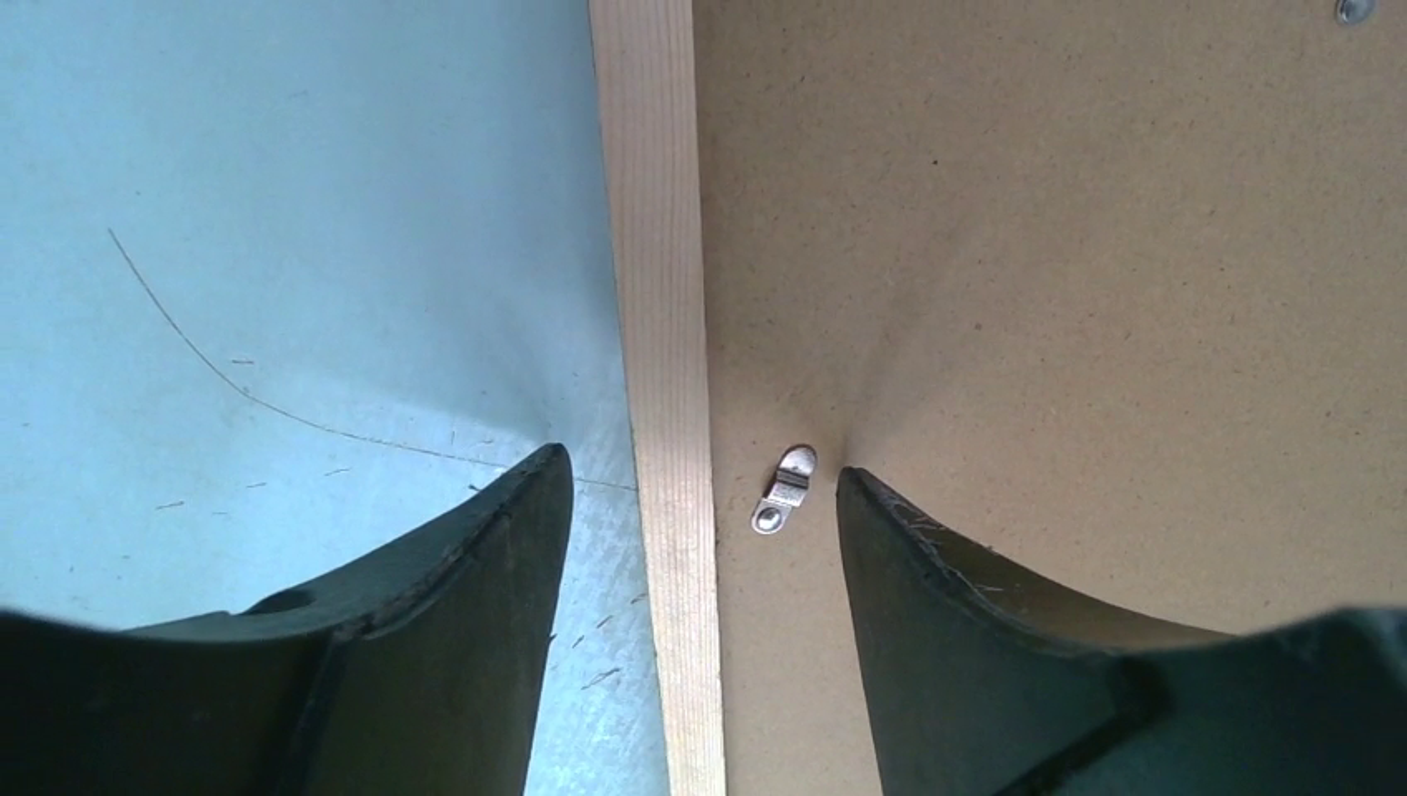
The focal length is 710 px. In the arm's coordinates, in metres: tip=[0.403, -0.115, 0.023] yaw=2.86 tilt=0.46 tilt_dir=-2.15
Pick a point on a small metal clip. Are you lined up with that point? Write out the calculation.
Small metal clip: at (788, 493)
Spot straight below the gripper: (696, 474)
Gap right in the image: about 0.022 m
Gap up in the image: about -0.008 m
Image right, in the arm's axes = (cos(yaw), sin(yaw)) = (cos(2.86), sin(2.86)) = (-0.961, 0.278)
Image up, in the arm's axes = (-sin(yaw), cos(yaw)) = (-0.278, -0.961)
Move = gap right * image right + gap up * image up = 0.022 * (-0.961, 0.278) + (-0.008) * (-0.278, -0.961) = (-0.019, 0.014) m
Goal = tip + move = (0.403, -0.115) + (-0.019, 0.014) = (0.384, -0.101) m
Length of the move = sqrt((-0.019)^2 + 0.014^2) = 0.024 m
Lined up (within 0.02 m)? 0.024 >= 0.02, so no
